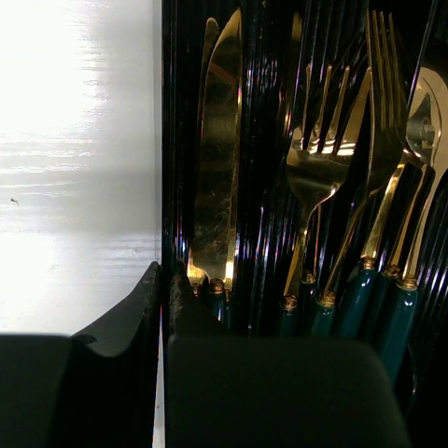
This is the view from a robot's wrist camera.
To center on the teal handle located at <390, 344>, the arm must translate right.
